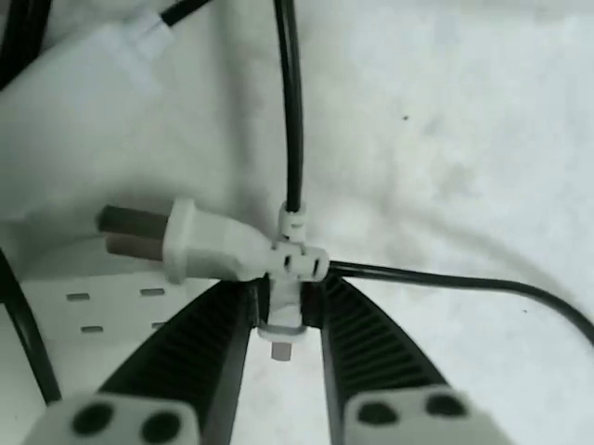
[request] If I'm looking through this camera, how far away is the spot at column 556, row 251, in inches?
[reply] 5.1 inches
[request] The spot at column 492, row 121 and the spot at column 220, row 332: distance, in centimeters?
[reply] 8.9 centimeters
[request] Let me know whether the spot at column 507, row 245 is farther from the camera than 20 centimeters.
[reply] no
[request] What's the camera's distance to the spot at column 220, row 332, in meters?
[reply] 0.100 meters
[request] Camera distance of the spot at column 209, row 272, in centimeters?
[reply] 10.6 centimeters
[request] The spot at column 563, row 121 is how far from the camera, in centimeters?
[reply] 11.2 centimeters
